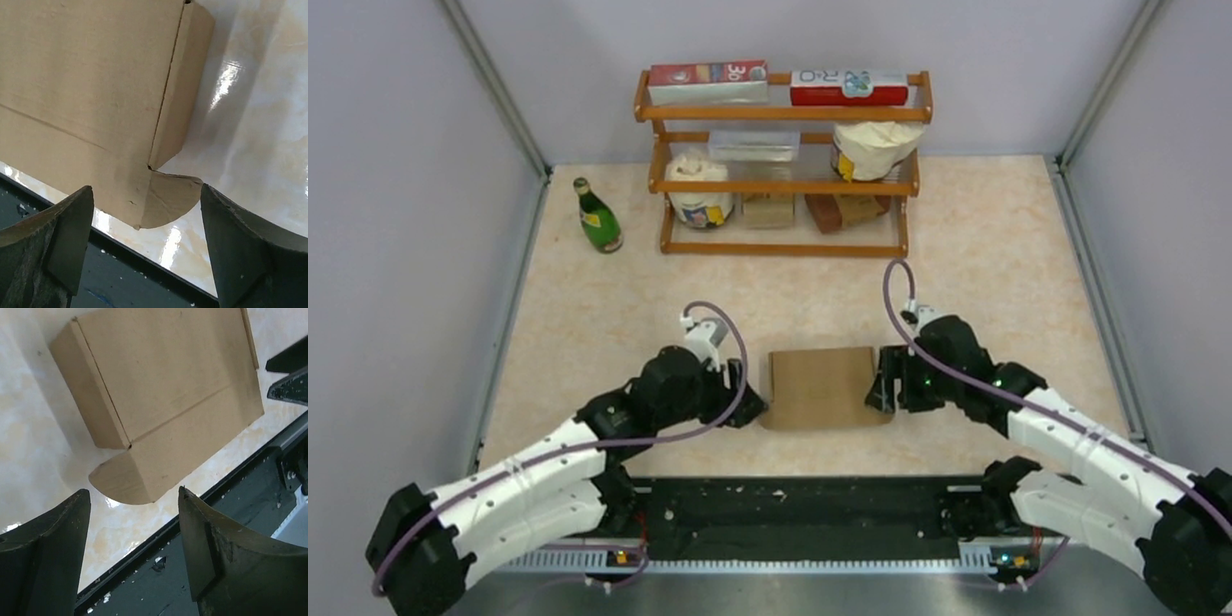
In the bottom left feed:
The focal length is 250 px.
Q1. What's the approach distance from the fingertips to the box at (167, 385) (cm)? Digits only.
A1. 9.2

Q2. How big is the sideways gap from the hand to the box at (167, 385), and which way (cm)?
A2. right by 2.6

